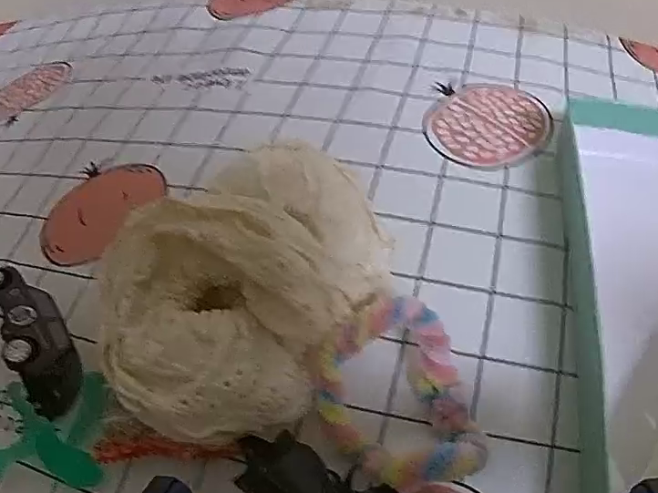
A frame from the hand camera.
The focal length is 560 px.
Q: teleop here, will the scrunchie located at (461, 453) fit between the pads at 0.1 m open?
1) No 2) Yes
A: 2)
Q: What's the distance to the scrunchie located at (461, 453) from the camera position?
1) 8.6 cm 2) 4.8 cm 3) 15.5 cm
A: 3)
